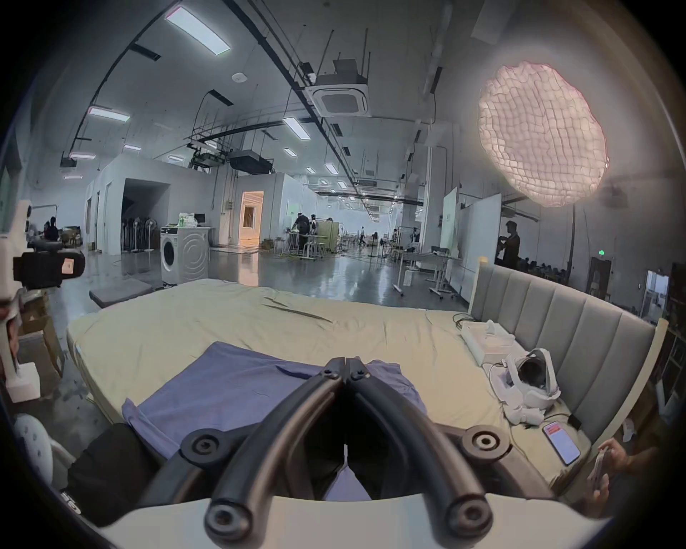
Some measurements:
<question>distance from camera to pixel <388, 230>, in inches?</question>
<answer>Pixel <388, 230> is at a depth of 280.9 in.</answer>
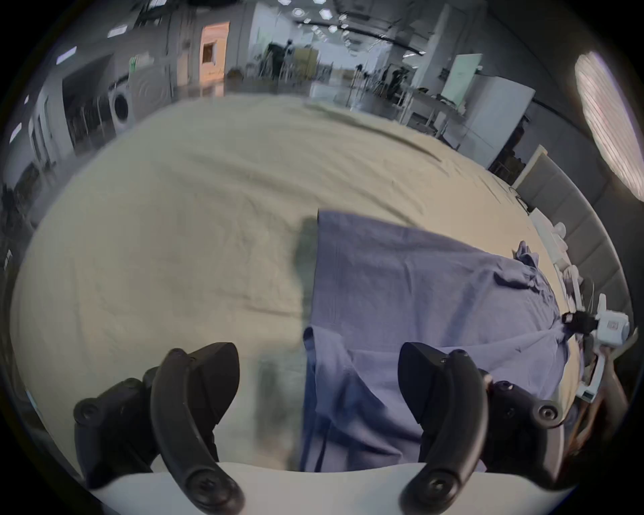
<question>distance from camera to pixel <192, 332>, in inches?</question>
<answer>Pixel <192, 332> is at a depth of 4.3 in.</answer>
